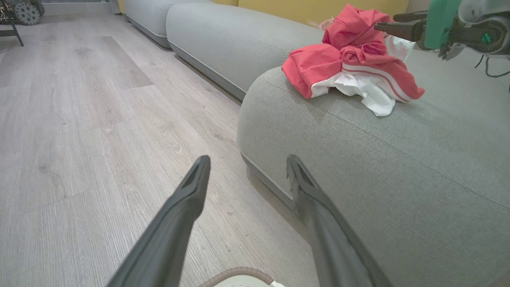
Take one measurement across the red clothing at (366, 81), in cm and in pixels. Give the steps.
True span ~ 20.7 cm
Edges: (324, 30), (391, 110)
Apparent span = sqrt((391 - 324)**2 + (110 - 30)**2) = 104 px
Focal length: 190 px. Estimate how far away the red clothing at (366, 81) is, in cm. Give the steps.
Depth = focal length * true span / apparent span = 190 * 20.7 / 104 = 37.8 cm
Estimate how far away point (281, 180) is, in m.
0.468
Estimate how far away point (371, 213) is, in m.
0.327
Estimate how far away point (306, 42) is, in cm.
75.8
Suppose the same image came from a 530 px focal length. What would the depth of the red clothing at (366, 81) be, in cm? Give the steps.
Depth = focal length * true span / apparent span = 530 * 20.7 / 104 = 105.5 cm
